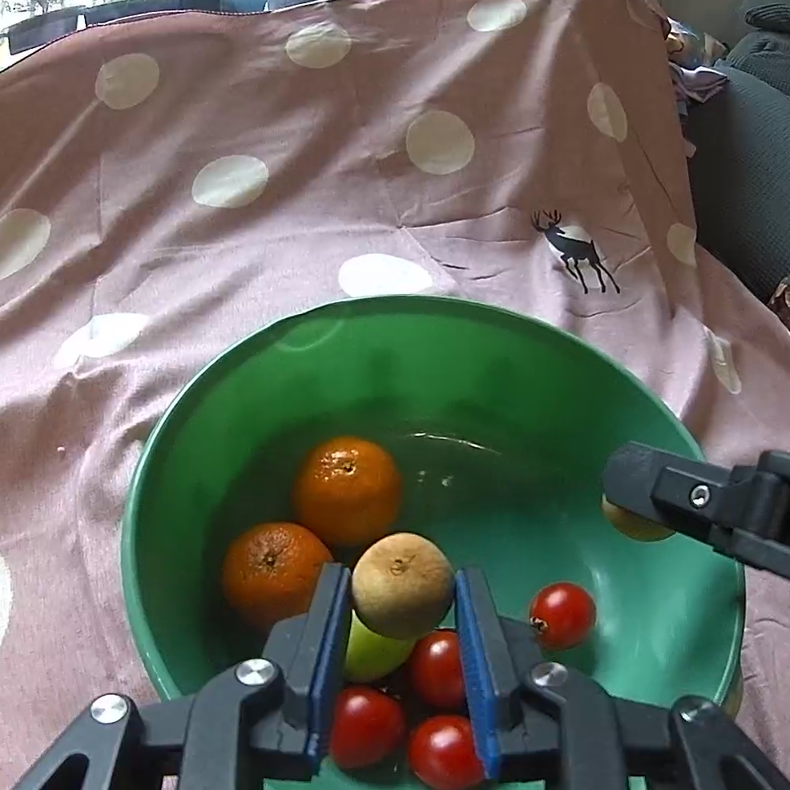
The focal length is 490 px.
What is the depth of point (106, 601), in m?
0.155
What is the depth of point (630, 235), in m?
0.423
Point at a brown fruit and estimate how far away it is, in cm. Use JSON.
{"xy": [271, 568], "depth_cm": 16.5}
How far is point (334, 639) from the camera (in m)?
0.091
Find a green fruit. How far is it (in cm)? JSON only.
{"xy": [373, 654], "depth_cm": 15.9}
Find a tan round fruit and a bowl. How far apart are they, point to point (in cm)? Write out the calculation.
Tan round fruit: at (405, 582), depth ≈ 11.7 cm
Bowl: at (497, 413), depth ≈ 24.2 cm
Gap across the image ≈ 6.9 cm
Depth gap = 24.2 − 11.7 = 12.5 cm
Distance = √(gap across the image² + depth gap²) = √(6.9² + 12.5²) = 14.3 cm
